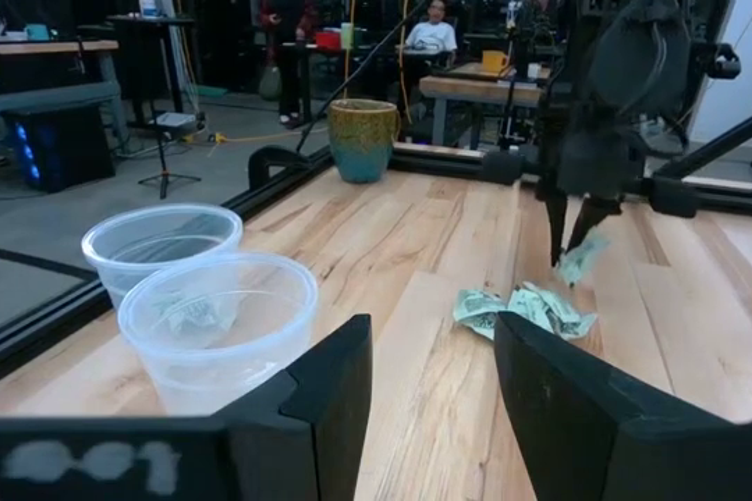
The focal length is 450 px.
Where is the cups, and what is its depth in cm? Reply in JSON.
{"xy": [158, 244], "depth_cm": 36.0}
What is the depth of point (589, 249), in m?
0.430
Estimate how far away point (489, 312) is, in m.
0.377
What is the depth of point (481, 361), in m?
0.345
